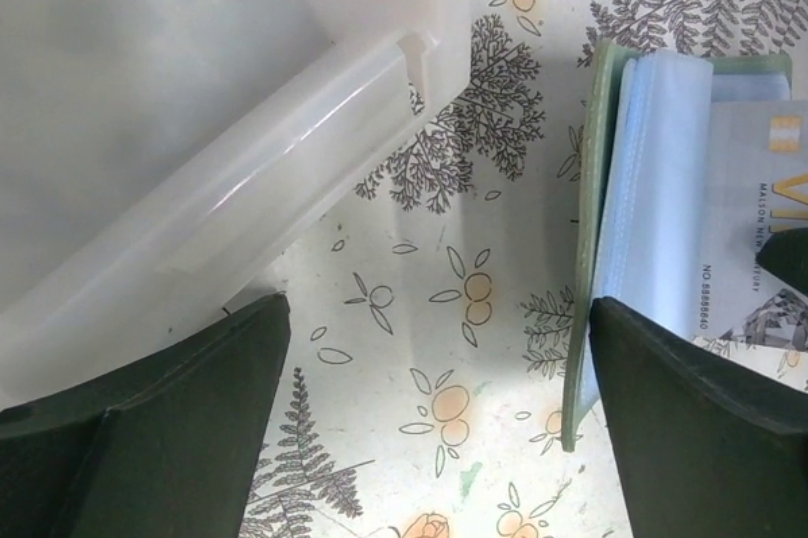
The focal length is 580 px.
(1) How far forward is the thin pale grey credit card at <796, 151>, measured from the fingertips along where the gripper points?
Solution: roughly 6 centimeters
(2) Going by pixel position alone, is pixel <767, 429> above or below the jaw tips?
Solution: below
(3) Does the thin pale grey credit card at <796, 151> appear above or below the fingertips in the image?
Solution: above
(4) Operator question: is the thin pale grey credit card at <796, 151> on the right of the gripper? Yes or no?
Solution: yes
